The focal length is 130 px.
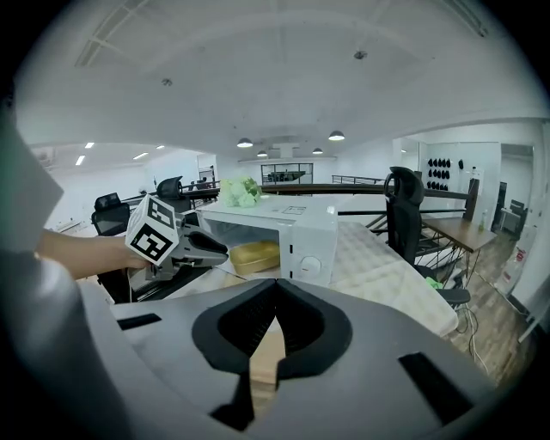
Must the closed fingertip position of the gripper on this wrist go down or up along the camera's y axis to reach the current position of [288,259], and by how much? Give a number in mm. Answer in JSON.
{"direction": "down", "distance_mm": 53}

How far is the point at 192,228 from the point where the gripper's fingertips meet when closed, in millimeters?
239

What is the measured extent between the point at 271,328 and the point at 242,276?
225 millimetres

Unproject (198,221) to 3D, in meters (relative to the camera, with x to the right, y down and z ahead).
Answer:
(-0.272, 0.018, 0.418)

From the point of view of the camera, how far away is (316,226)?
237 millimetres

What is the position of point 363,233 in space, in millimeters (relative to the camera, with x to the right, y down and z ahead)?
(553, 108, 723)

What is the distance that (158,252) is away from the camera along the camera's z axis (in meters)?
0.158

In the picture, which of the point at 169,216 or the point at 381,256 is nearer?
the point at 169,216

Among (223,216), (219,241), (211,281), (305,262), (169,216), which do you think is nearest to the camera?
(169,216)

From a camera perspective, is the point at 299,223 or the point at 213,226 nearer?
the point at 299,223

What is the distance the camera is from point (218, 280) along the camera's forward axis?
0.451 m

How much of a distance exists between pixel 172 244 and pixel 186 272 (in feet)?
1.281

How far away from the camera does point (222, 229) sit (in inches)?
20.73

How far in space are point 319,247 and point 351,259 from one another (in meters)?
0.377

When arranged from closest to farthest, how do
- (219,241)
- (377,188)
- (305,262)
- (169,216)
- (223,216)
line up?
(169,216), (305,262), (219,241), (223,216), (377,188)

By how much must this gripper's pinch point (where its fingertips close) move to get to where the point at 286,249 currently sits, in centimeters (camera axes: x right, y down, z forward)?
(3.3, 2.7, 19.8)

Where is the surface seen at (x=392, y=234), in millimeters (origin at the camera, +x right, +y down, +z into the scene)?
(799, 124, 713)

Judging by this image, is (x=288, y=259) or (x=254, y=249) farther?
(x=254, y=249)

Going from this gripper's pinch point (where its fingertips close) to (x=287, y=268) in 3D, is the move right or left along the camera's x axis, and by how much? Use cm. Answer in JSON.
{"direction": "right", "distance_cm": 3.8}

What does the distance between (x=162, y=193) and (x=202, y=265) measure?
40.74 inches

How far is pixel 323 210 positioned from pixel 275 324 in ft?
1.087

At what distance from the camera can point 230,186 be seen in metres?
0.369

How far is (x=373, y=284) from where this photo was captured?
0.357 m

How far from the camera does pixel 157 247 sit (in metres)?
0.156

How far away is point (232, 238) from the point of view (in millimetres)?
578

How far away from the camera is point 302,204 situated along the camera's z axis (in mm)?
403

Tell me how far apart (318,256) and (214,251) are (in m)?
0.216
